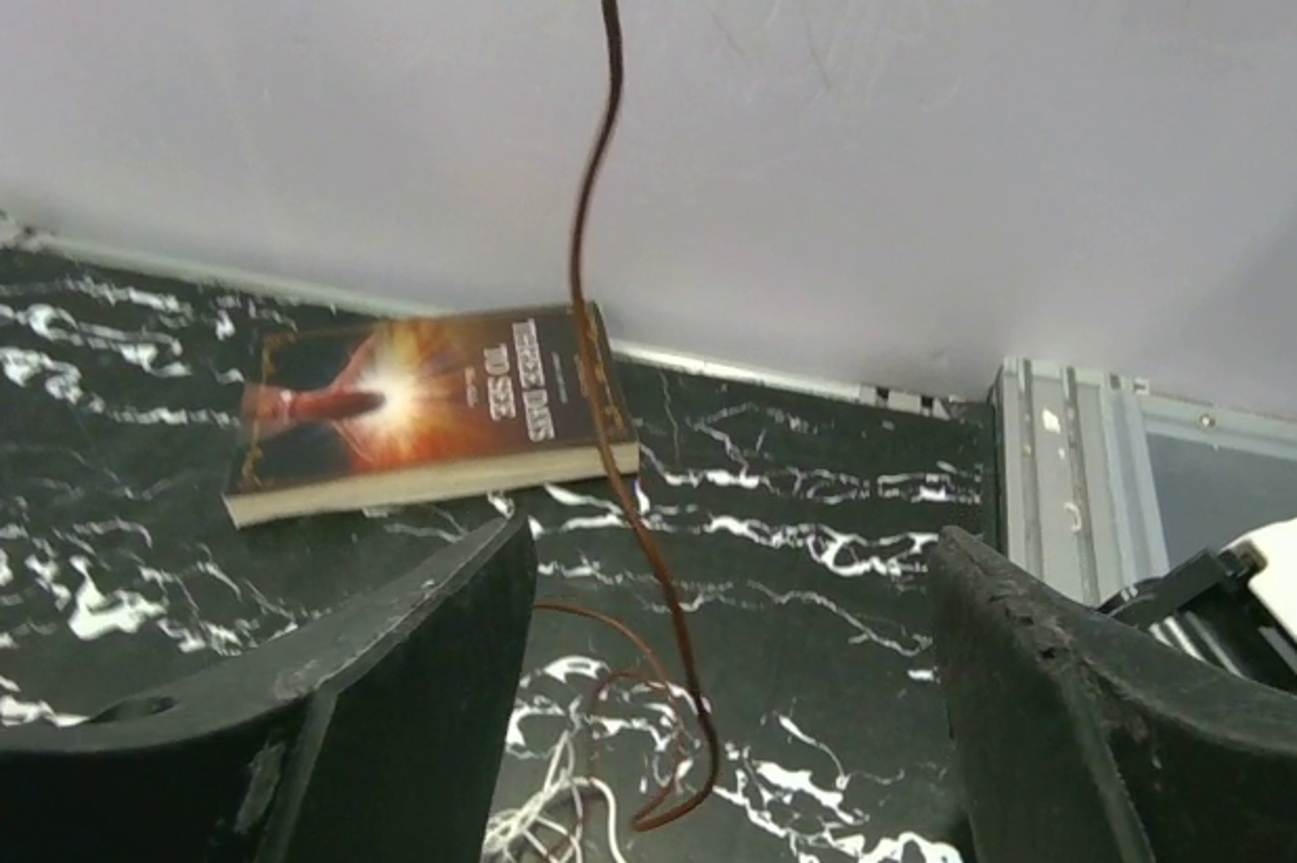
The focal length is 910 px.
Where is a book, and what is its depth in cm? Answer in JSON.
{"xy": [405, 409], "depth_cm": 50.8}
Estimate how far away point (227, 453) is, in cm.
49.2
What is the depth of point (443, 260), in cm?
59.9
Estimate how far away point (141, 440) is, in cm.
49.2
